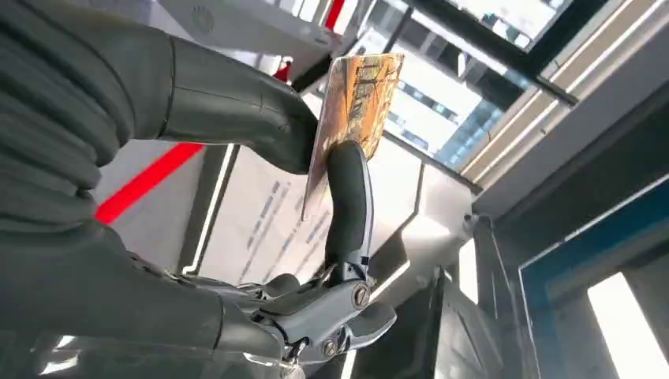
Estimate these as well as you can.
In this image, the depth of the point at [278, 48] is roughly 44.8 inches.
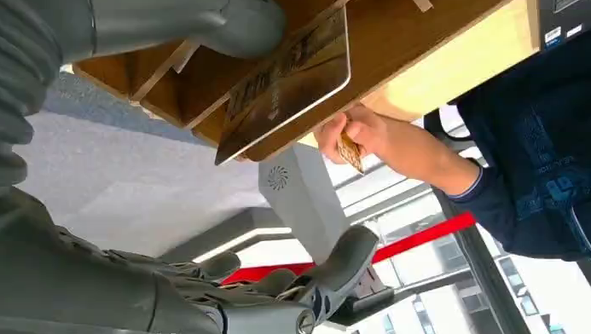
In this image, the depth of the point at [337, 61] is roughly 3.9 inches.
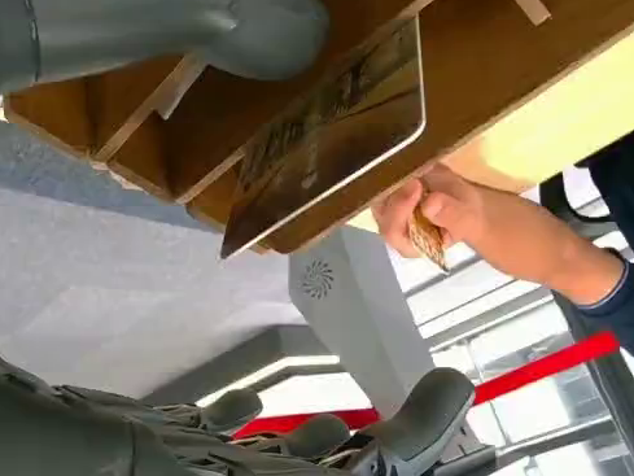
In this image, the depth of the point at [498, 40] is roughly 5.1 inches.
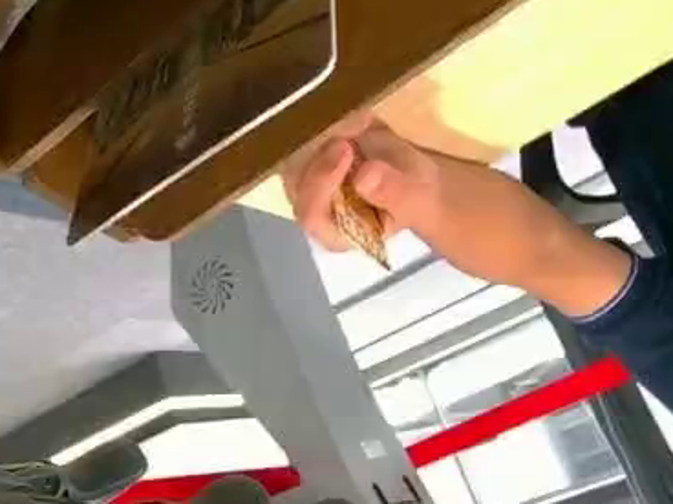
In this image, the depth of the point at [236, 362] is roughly 47.5 inches.
